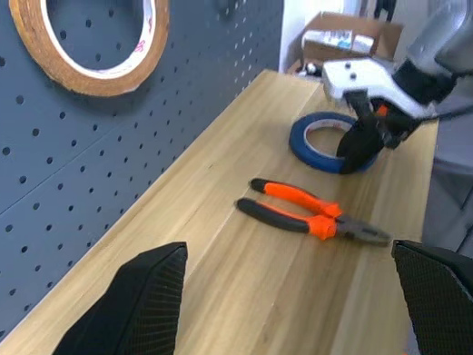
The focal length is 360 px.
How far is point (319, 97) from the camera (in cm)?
52.7
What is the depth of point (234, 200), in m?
0.376
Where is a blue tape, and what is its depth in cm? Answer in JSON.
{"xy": [330, 163], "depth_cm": 41.4}
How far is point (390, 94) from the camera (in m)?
0.339
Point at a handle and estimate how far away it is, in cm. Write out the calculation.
Pixel: (290, 192)
Endpoints: (252, 179), (341, 213)
Apparent span = √((341 - 252)² + (213 - 179)²) = 95 px
Physical span ≈ 10.1 cm
Distance from the camera = focal length · physical span / apparent span = 360 · 10.1 / 95 = 38.3 cm
